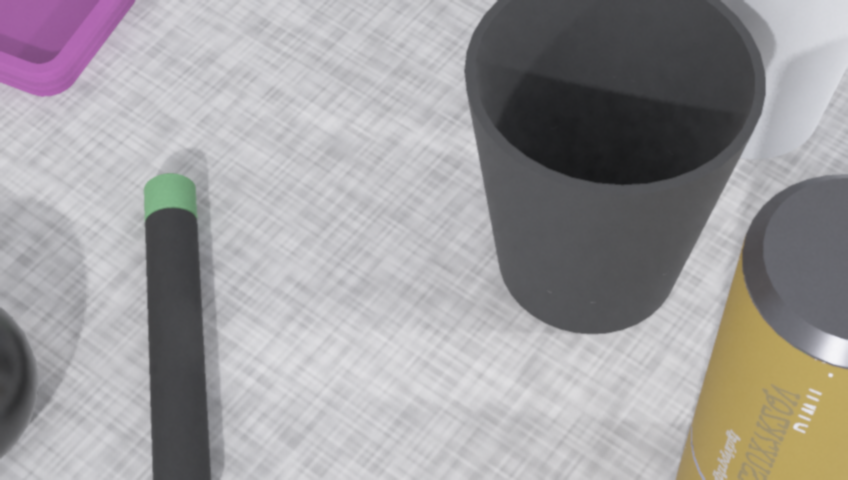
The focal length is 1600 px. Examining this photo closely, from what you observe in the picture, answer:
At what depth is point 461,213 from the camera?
52.9 centimetres

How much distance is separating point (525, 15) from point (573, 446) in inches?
5.09

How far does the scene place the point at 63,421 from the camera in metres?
0.487

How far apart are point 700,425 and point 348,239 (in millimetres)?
151

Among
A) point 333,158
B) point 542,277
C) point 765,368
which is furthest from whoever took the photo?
point 333,158

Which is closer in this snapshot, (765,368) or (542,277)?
(765,368)

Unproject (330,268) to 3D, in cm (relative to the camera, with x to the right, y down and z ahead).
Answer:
(-3.0, 0.9, 51.7)

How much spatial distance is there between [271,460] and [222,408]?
24 millimetres

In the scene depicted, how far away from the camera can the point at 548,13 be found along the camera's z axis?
1.547ft

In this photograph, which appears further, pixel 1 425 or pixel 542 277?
pixel 542 277

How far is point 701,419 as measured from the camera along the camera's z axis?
0.418 metres

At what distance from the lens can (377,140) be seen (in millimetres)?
547

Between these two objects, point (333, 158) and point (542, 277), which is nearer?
point (542, 277)

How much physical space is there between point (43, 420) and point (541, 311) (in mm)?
156

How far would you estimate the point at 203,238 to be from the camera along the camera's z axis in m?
0.524

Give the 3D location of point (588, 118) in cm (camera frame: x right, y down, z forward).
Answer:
(5.2, -3.9, 50.8)

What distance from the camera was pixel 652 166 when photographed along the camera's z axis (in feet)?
1.681

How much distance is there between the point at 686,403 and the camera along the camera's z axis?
489 millimetres

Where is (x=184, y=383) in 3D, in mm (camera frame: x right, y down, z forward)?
(-71, 43, 475)

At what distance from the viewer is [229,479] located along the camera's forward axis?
0.475m

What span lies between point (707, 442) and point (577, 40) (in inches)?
5.30

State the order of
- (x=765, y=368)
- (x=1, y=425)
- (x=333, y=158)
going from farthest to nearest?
(x=333, y=158)
(x=1, y=425)
(x=765, y=368)

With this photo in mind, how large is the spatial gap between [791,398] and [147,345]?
21.8 cm
